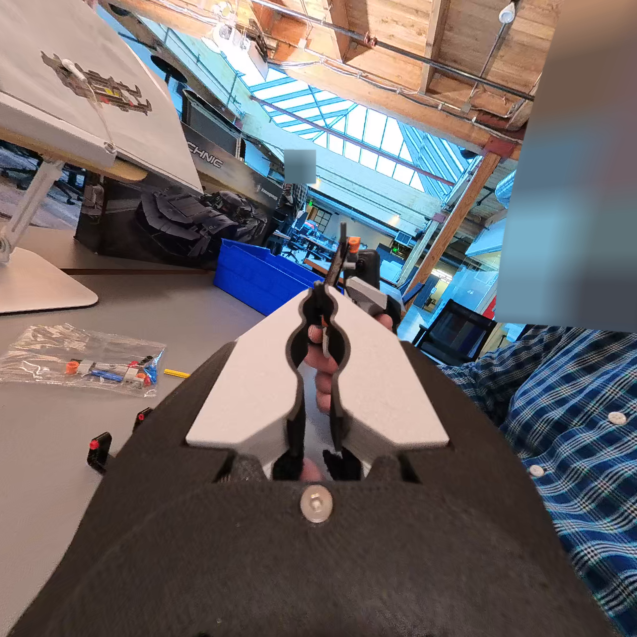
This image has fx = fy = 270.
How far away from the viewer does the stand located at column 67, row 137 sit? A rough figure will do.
25 cm
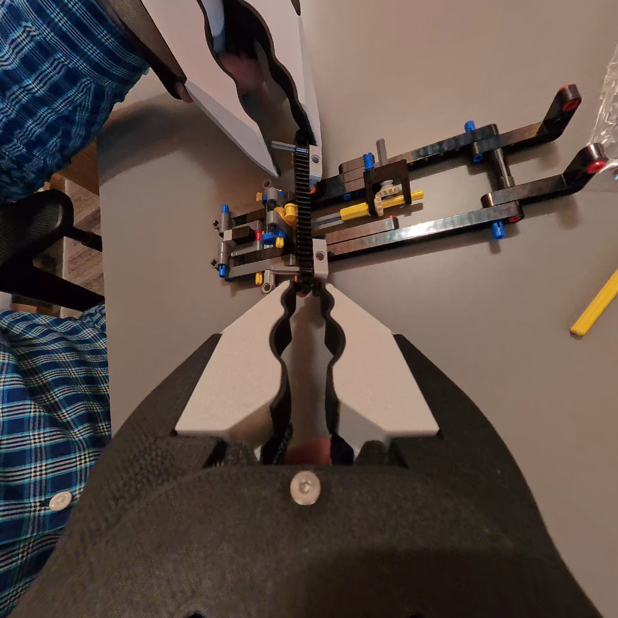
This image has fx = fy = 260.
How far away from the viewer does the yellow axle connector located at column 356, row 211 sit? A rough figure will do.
16 cm
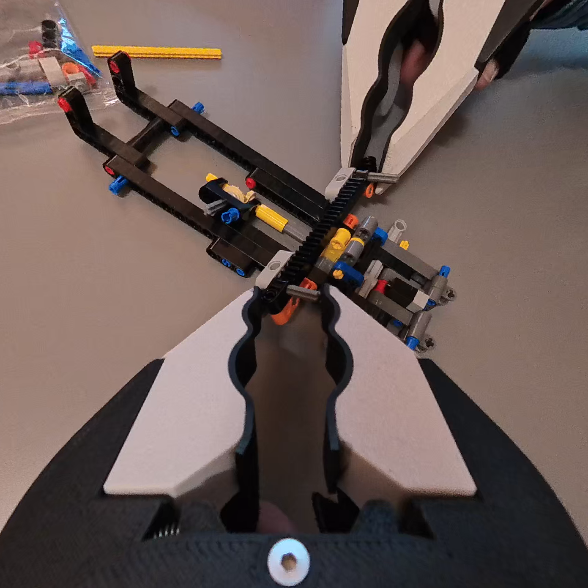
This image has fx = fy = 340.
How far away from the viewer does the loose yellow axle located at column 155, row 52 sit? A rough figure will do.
21 cm
